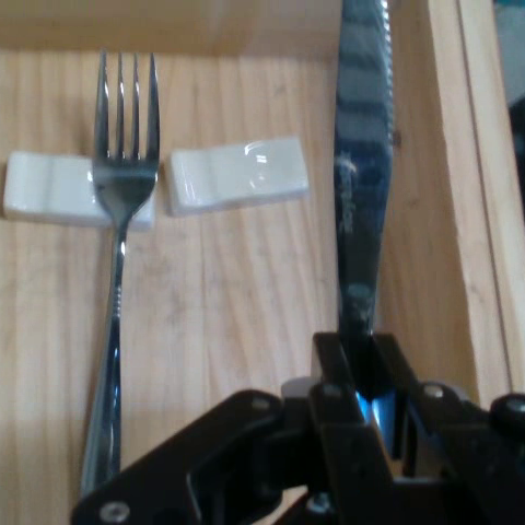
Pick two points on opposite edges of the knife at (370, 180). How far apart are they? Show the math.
Actual span ≈ 1.4 cm
Edges: (334, 179), (390, 181)
Span in pixels = √((390 − 334)² + (181 − 179)²) = 56 px
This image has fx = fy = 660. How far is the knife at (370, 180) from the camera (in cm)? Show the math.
Depth = focal length × actual span ÷ span in pixels = 660 × 1.4 ÷ 56 = 16.5 cm
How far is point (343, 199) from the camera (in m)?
0.170
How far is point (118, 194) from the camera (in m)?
0.341
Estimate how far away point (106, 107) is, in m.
0.344
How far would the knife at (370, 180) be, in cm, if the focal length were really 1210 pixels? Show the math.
Depth = focal length × actual span ÷ span in pixels = 1210 × 1.4 ÷ 56 = 30.2 cm
